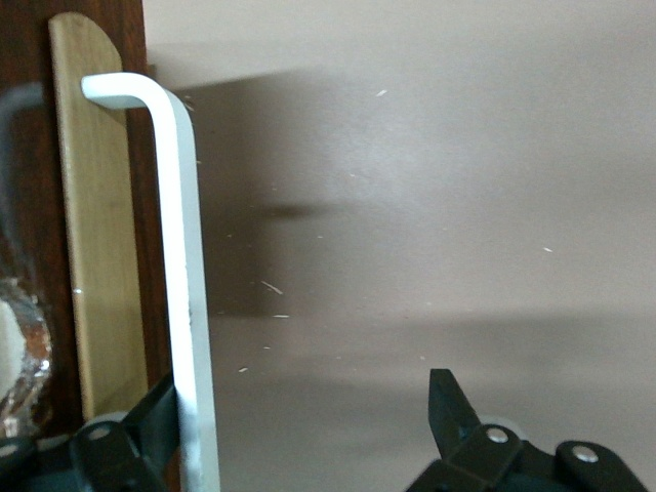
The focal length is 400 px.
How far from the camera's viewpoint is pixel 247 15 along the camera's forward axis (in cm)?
27.3

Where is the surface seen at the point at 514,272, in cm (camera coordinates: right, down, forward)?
(11.5, 1.4, 24.9)

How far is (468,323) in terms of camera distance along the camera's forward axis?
25.6cm

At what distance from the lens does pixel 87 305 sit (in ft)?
0.447

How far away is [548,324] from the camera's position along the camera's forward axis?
0.246 m

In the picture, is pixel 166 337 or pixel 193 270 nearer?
pixel 193 270

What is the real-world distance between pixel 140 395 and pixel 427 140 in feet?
0.694

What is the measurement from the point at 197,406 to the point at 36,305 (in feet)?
0.197

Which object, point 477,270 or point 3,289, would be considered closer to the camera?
point 3,289

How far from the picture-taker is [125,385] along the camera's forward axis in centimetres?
15.0

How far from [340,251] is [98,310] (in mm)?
158

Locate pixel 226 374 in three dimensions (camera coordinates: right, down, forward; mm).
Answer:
(-78, 92, 293)

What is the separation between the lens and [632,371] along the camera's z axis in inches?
9.37

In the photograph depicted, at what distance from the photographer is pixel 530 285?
0.247 m

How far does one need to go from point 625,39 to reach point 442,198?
0.135 m

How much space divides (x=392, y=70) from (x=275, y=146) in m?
0.092

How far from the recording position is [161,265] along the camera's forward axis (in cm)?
18.3

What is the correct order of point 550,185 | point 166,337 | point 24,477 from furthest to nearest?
point 550,185, point 166,337, point 24,477

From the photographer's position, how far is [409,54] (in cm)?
25.3

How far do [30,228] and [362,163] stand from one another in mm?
188

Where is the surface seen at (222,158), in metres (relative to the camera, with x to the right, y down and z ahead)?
(-0.077, -0.066, 0.283)

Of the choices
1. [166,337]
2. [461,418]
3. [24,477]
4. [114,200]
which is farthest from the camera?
[166,337]

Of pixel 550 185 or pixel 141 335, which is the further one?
pixel 550 185
